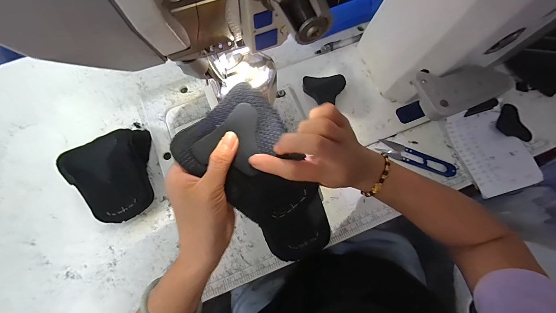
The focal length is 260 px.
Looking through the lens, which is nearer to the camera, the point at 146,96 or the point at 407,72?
the point at 407,72

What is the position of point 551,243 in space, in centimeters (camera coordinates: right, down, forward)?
(52.7, 16.6, 49.7)

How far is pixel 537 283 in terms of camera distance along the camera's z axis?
249mm

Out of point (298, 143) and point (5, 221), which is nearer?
point (298, 143)

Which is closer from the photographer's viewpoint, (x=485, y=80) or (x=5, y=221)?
(x=485, y=80)

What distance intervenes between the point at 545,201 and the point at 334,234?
0.520 meters

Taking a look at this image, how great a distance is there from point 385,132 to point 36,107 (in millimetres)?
610

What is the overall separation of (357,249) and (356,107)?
0.287 m

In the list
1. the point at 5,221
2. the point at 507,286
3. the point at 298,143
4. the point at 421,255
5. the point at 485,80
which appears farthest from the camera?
the point at 421,255

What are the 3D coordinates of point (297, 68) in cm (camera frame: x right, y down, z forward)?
(3.3, -15.1, 44.3)

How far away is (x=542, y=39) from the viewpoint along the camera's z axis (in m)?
0.399

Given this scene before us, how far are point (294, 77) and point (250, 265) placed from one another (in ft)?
0.996

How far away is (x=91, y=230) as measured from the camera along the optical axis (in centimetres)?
38.4

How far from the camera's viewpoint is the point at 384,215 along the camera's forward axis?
1.252 feet

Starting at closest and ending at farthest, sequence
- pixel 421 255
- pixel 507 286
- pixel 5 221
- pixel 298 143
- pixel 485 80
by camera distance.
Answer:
pixel 298 143, pixel 507 286, pixel 485 80, pixel 5 221, pixel 421 255

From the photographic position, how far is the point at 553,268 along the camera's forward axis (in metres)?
0.448

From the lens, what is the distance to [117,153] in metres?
0.373

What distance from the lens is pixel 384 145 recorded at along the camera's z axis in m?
0.418

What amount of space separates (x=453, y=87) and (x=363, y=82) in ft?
0.450

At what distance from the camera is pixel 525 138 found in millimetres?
404

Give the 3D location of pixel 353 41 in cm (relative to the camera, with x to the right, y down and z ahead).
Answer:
(13.7, -20.7, 46.5)

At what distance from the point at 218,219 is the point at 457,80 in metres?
0.346

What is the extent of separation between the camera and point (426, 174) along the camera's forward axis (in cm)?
40.1
